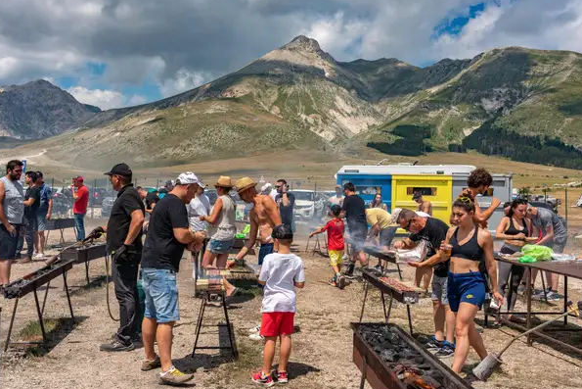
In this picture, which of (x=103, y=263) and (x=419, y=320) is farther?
(x=103, y=263)

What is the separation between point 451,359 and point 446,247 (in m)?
1.60

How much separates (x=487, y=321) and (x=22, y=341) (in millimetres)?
6545

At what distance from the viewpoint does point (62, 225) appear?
14714 millimetres

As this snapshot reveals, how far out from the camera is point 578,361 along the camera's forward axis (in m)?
6.91

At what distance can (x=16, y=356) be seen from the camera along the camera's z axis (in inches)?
246

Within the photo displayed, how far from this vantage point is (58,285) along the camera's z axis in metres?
10.5

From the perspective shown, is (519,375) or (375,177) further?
(375,177)

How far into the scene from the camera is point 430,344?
6829 millimetres

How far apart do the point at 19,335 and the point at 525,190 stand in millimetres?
54576

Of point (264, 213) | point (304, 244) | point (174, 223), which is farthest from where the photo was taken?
point (304, 244)

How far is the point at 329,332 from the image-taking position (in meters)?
7.74

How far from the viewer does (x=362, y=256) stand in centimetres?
1164

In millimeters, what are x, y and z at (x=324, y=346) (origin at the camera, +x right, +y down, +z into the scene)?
(425, 1950, 7087)

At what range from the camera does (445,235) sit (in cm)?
667

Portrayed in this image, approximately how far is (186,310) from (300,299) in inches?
83.9

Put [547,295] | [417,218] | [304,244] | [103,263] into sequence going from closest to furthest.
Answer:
[417,218] < [547,295] < [103,263] < [304,244]

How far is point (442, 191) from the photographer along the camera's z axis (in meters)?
19.0

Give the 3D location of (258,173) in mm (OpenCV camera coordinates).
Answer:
(-4714, -2989, 79073)

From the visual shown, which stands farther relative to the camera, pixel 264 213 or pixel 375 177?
pixel 375 177

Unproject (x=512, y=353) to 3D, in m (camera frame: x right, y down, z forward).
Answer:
(2.81, 2.01, 7.11)

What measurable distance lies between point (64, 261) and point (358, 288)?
5591 millimetres

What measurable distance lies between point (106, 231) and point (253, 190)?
7.03ft
